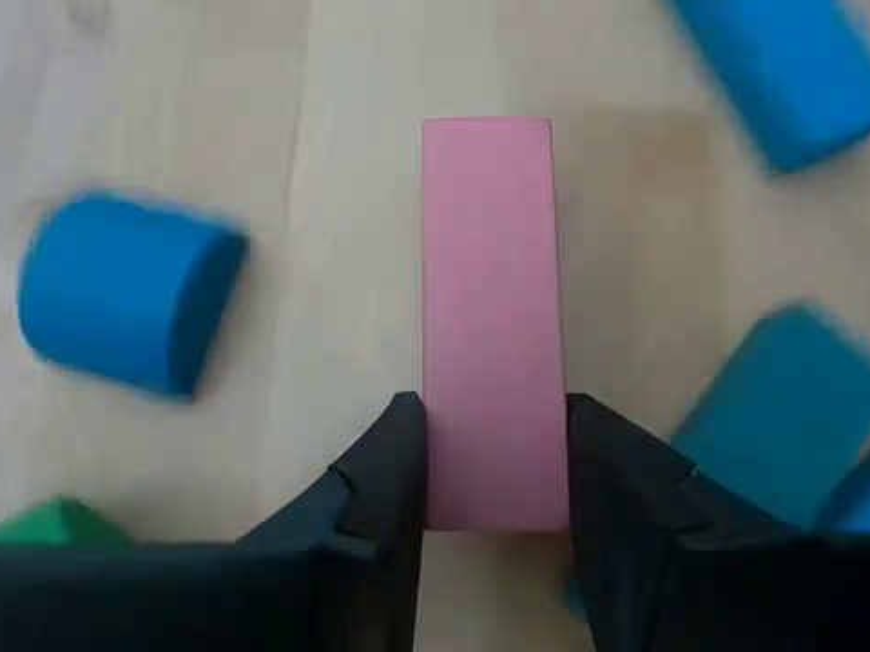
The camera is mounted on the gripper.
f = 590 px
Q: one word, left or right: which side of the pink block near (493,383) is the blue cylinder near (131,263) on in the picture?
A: left
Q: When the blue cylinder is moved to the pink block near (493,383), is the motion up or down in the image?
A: down
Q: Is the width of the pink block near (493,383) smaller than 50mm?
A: yes
